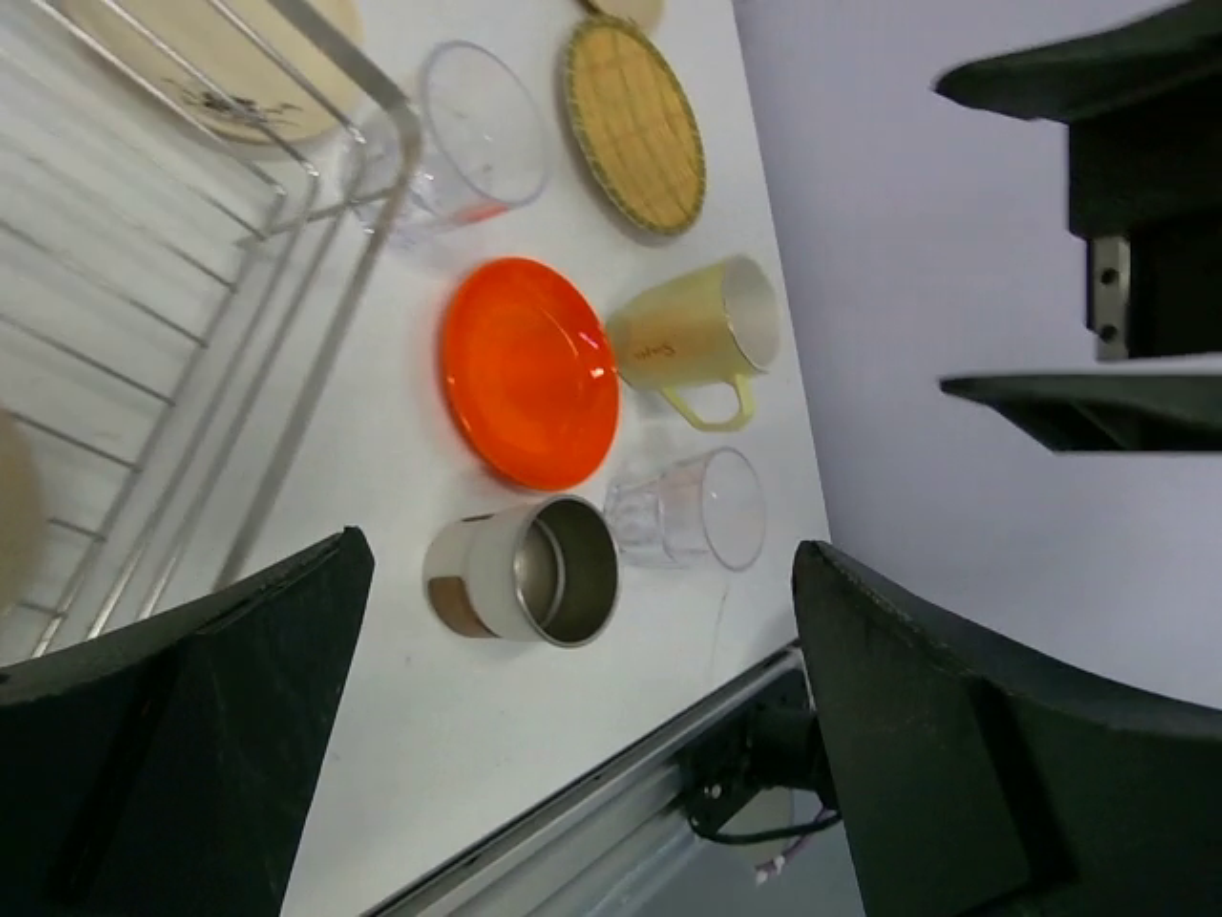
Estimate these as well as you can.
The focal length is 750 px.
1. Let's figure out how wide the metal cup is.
I'd put it at 2.6 inches.
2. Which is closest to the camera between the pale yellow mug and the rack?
It looks like the rack is nearer.
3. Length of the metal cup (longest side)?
4.1 inches end to end.
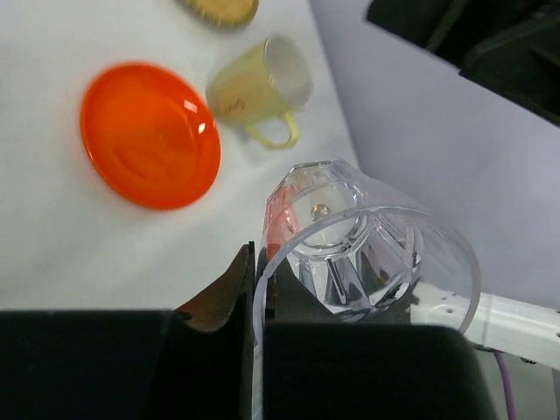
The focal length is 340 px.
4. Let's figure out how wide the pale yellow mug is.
I'd put it at 3.8 inches.
